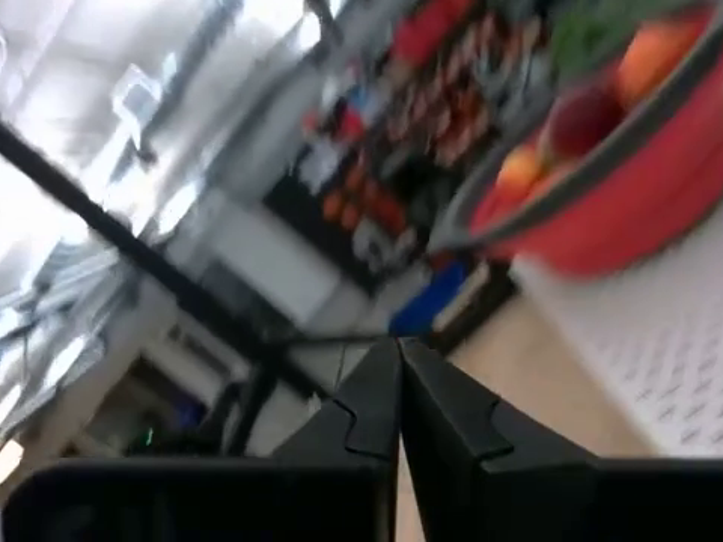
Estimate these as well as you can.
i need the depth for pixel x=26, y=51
It's about 275 cm away.
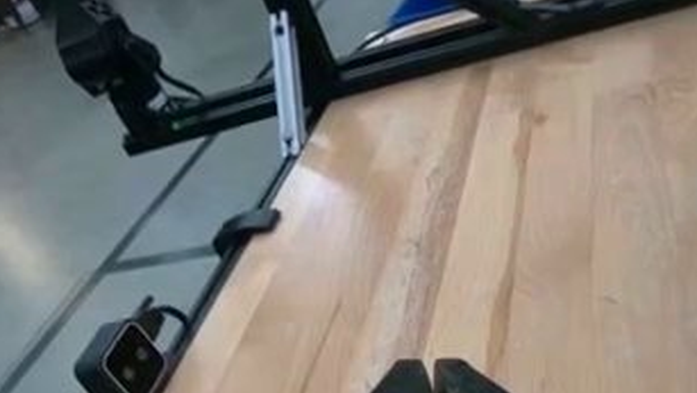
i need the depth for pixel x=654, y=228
It's about 42 cm away.
